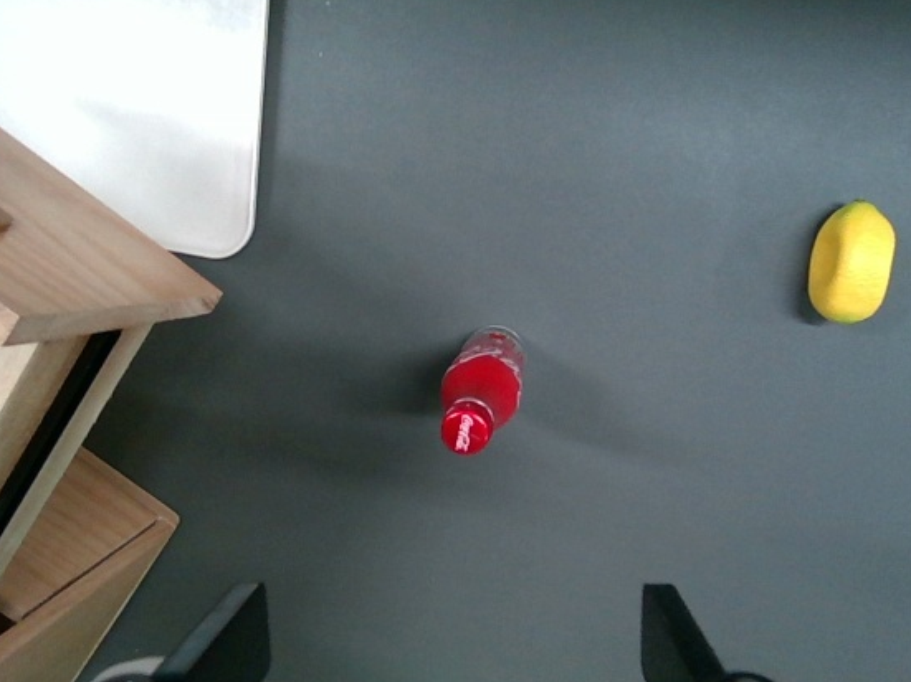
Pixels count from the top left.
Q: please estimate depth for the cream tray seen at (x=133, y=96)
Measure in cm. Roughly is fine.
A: ~50 cm
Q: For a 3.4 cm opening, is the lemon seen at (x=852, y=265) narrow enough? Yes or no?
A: no
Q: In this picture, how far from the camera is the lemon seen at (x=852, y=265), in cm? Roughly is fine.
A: ~44 cm
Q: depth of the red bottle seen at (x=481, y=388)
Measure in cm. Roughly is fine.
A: ~38 cm
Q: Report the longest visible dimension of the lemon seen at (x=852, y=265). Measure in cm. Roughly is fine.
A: ~9 cm
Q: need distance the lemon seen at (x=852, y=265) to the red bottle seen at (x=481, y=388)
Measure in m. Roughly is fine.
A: ~0.28 m
